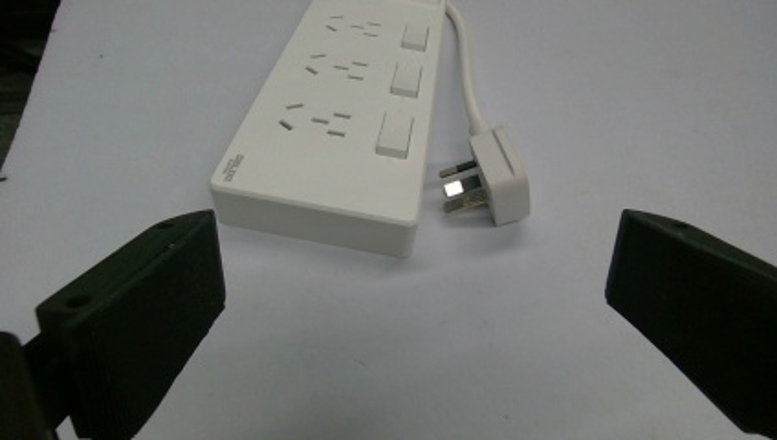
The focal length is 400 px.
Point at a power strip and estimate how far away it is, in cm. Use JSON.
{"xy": [316, 180], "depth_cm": 16.4}
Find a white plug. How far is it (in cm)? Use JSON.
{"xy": [495, 187], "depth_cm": 16.4}
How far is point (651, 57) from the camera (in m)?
0.299
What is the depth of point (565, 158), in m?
0.223
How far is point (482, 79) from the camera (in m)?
0.260
